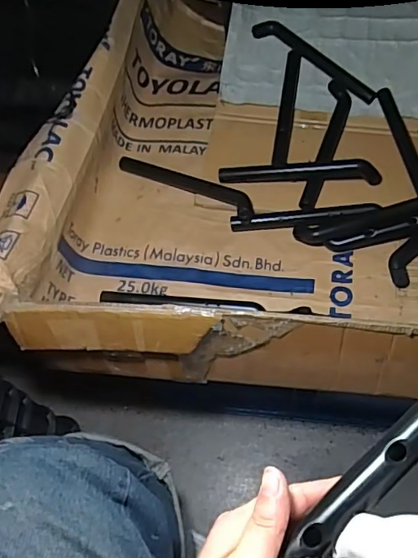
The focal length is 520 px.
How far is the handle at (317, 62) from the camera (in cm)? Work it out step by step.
Edges: (256, 24), (376, 94)
True size ≈ 23.9 cm
Size in the image = √((376 - 256)² + (94 - 24)²) = 139 px
Depth = focal length · true size / size in the image = 520 · 23.9 / 139 = 89.4 cm
